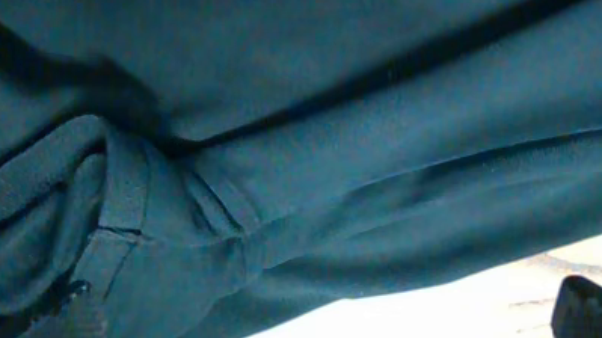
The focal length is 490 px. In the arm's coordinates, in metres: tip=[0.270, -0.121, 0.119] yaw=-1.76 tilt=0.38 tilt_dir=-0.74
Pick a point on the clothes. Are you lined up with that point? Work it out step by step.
Clothes: at (438, 85)
Spot straight below the gripper: (261, 172)
Offset right in the picture ≈ 0.078 m
Offset up in the picture ≈ 0.037 m
Picture right, in the arm's axes = (cos(yaw), sin(yaw)) = (cos(-1.76), sin(-1.76)) = (-0.188, -0.982)
Picture up, in the arm's axes = (-sin(yaw), cos(yaw)) = (0.982, -0.188)
Move = offset right × picture right + offset up × picture up = 0.078 × (-0.188, -0.982) + 0.037 × (0.982, -0.188) = (0.022, -0.084) m
Target = tip + move = (0.270, -0.121) + (0.022, -0.084) = (0.292, -0.205) m
Distance to move = √(0.022² + (-0.084)²) = 0.087 m
Lined up (within 0.02 m)? 0.087 ≥ 0.02, so no
